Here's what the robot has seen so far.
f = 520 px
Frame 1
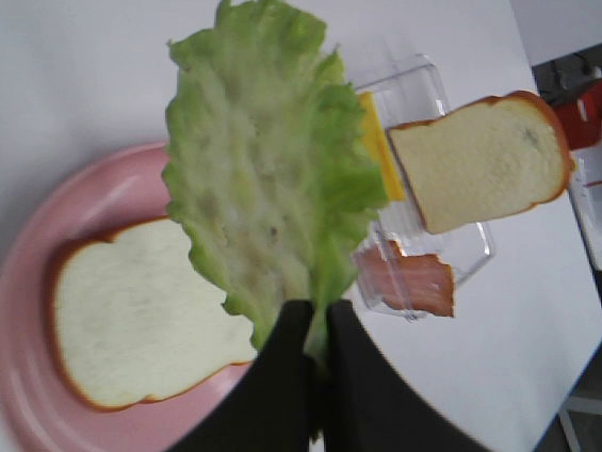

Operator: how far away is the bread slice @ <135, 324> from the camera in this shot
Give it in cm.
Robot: It's roughly 29.5 centimeters from the lens.
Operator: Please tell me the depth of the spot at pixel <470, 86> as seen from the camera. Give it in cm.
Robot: About 58.5 centimeters from the camera.
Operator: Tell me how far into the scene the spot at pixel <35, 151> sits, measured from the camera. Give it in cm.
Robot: Estimated at 29.7 centimeters.
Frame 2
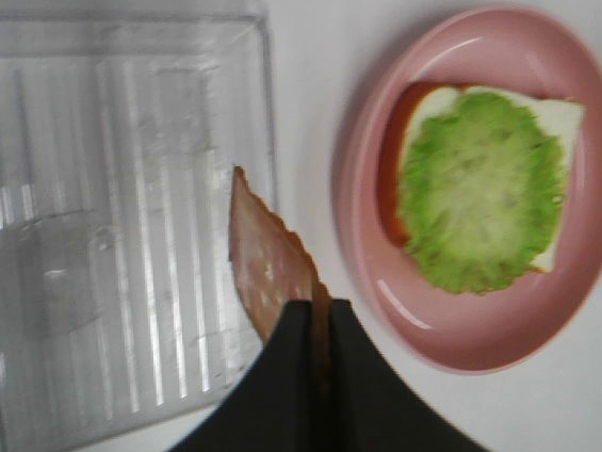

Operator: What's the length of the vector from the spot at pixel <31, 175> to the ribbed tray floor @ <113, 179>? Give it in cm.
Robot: My estimate is 3.2 centimeters.
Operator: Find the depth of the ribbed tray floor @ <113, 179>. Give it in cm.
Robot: It's 24.1 centimeters away.
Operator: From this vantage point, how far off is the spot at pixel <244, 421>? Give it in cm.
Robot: Estimated at 7.3 centimeters.
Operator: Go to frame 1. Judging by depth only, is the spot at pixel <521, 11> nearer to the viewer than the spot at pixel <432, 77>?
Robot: No.
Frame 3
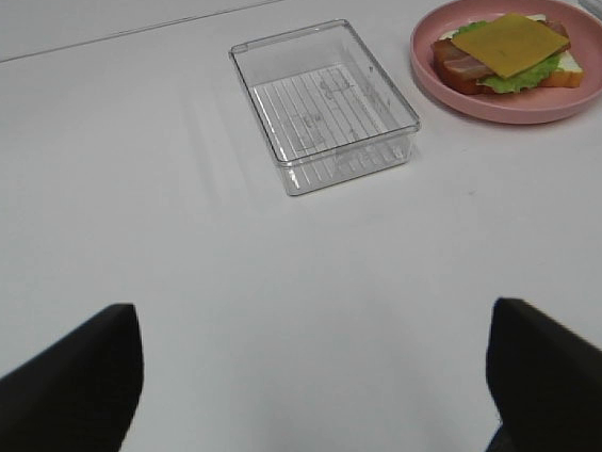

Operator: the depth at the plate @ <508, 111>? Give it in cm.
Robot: Somewhere near 49.0 centimeters.
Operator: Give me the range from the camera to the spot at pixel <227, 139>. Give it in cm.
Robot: I'd estimate 52.9 centimeters.
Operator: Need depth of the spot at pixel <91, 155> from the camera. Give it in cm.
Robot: The camera is 52.9 centimeters from the spot at pixel <91, 155>.
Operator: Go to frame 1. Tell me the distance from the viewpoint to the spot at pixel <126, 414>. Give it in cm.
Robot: Its depth is about 30.7 centimeters.
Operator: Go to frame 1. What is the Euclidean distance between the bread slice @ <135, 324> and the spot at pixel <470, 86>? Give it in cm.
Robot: Approximately 45.6 centimeters.
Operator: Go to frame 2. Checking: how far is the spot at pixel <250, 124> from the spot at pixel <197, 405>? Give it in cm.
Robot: That's roughly 14.5 centimeters.
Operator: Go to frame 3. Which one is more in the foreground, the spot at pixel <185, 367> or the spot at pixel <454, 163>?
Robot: I'd say the spot at pixel <185, 367>.
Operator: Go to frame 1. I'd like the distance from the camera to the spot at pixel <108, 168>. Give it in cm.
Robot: About 29.6 centimeters.
